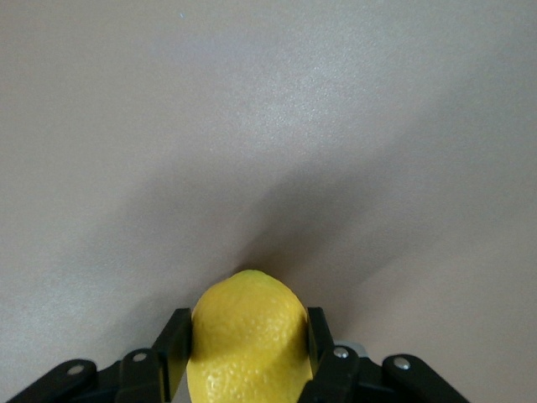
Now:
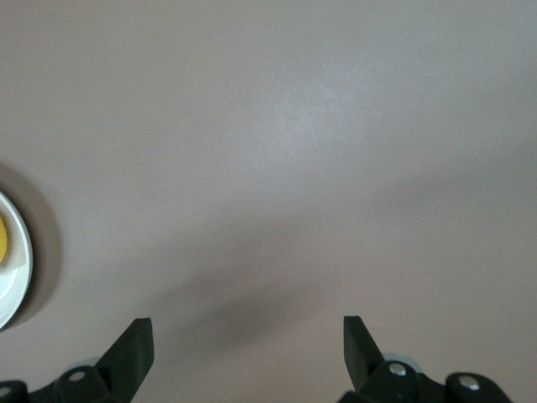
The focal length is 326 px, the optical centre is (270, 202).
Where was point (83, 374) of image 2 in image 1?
on the gripper
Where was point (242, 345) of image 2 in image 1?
out of view
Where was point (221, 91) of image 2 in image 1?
[83, 213]
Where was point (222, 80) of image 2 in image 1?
[78, 194]
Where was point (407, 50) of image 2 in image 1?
[396, 47]
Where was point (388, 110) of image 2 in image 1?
[387, 166]
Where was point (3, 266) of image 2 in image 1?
out of view
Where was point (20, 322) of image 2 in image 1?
out of view
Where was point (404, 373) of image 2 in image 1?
on the gripper
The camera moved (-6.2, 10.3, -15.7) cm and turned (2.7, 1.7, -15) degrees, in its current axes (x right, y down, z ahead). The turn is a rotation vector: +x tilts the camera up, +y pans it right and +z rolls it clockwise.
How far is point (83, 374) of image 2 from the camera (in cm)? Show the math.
Match in image 1: it moves with the camera, so can't triangulate
Depth ≈ 10.3 cm
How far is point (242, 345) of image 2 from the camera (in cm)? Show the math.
Match in image 1: out of view, so can't triangulate
Depth ≈ 36.5 cm
